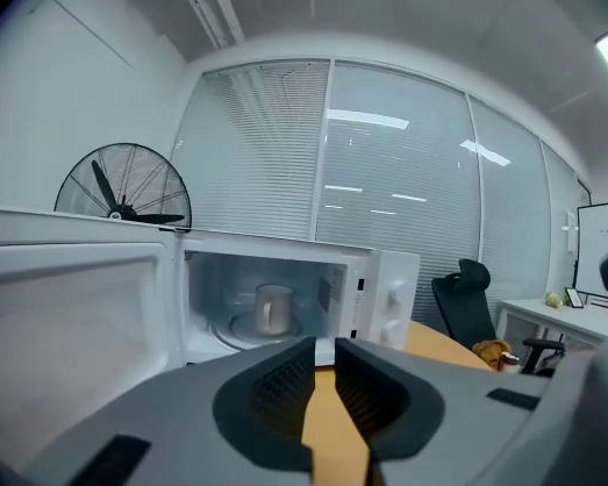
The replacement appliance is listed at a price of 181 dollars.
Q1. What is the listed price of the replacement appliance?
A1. 181 dollars

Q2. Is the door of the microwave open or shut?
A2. The door of the microwave is open.

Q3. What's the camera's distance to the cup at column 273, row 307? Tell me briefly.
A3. Somewhere near 333 millimetres.

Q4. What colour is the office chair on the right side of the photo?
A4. Black

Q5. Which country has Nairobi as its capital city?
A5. Kenya

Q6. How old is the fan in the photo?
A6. The photo does not show its age.

